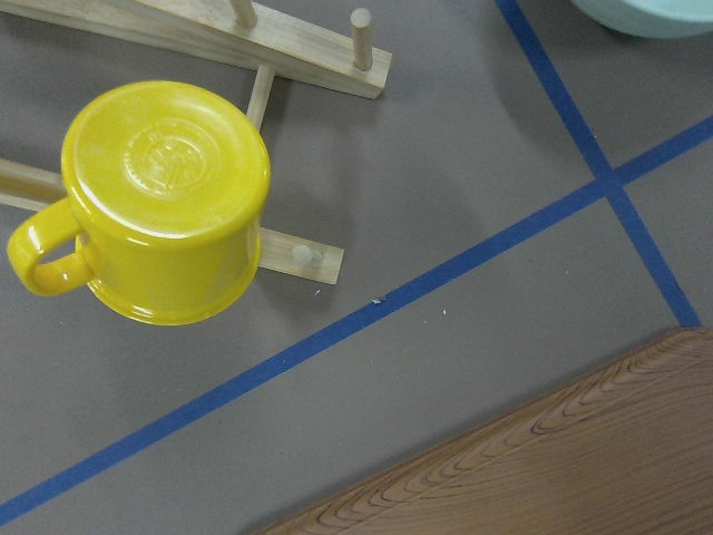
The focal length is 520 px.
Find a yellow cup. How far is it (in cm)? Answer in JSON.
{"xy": [167, 201], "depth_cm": 16.5}
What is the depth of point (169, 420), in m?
0.27
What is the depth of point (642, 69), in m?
0.27
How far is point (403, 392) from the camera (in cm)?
26.7
